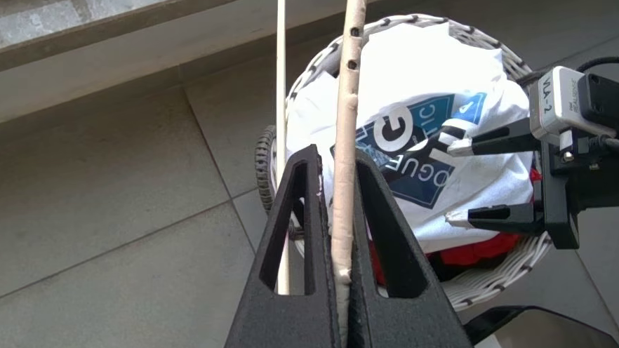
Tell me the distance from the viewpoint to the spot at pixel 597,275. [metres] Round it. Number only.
0.96
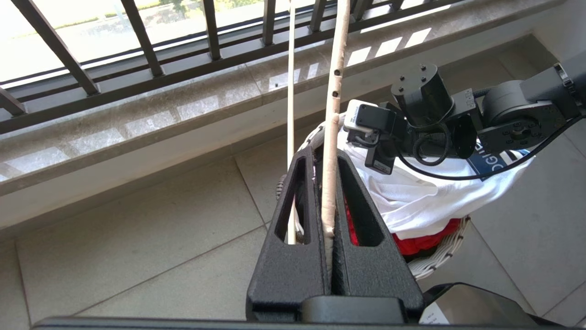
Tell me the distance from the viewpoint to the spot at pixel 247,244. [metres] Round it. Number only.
0.84
